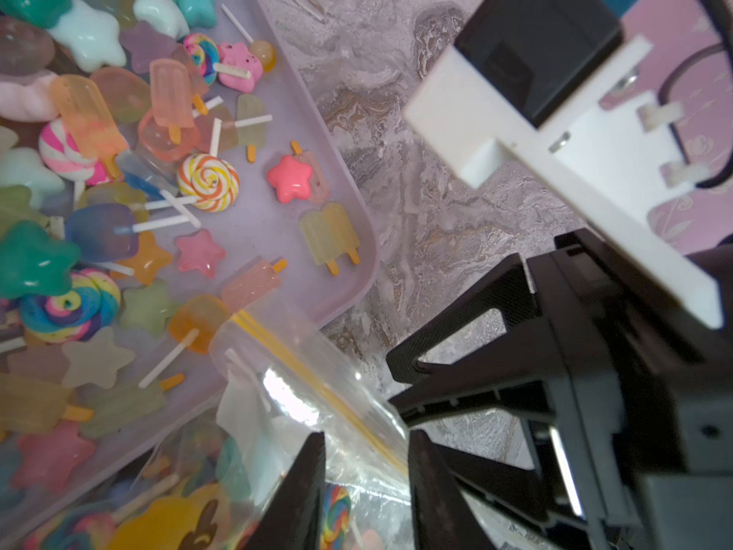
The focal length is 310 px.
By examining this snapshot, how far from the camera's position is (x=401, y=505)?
17.6cm

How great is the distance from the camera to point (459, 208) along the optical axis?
241mm

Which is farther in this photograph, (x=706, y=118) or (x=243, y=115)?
(x=706, y=118)

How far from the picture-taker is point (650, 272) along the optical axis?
7.3 centimetres

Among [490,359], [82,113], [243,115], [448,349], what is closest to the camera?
[490,359]

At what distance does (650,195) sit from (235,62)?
0.585ft

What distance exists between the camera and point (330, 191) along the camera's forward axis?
182 mm

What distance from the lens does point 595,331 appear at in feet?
0.254

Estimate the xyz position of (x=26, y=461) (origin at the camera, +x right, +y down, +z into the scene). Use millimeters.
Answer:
(-114, 59, 105)

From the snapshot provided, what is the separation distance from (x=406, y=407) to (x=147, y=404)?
0.103 m

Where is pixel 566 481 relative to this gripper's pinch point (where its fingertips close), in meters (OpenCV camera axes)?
(0.051, 0.001, -0.016)

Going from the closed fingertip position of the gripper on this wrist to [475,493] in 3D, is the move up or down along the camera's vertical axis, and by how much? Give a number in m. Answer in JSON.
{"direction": "down", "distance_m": 0.021}

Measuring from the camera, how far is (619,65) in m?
0.068

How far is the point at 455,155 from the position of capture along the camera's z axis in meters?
0.084

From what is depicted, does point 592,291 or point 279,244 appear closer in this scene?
point 592,291

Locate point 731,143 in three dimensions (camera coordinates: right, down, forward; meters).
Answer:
(0.419, -0.142, 0.348)

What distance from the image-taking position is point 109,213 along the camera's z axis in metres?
0.116

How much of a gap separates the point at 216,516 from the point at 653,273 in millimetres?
137

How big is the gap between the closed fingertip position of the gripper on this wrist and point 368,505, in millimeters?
97

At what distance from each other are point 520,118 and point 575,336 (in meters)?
0.053

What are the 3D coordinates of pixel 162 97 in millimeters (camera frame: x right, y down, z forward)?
(-88, -72, 132)

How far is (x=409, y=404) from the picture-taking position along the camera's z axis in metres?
0.107

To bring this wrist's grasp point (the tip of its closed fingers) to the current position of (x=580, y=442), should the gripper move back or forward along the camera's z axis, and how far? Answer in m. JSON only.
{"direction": "back", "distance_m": 0.022}

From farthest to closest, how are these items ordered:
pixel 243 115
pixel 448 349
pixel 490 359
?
pixel 448 349, pixel 243 115, pixel 490 359

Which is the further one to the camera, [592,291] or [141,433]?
[141,433]

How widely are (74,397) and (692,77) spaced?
0.589 meters

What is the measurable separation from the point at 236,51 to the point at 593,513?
0.219 metres
